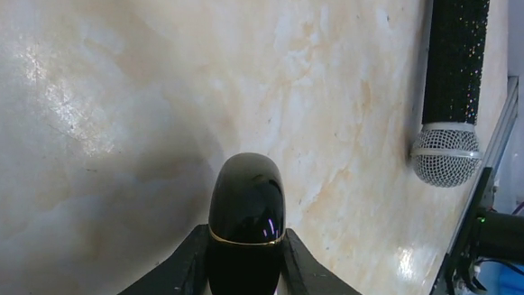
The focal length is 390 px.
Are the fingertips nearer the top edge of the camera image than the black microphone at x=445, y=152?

no

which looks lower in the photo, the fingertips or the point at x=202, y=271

the point at x=202, y=271

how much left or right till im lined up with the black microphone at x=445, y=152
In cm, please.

14.9 cm right

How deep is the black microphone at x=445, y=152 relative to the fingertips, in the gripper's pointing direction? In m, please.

0.123 m

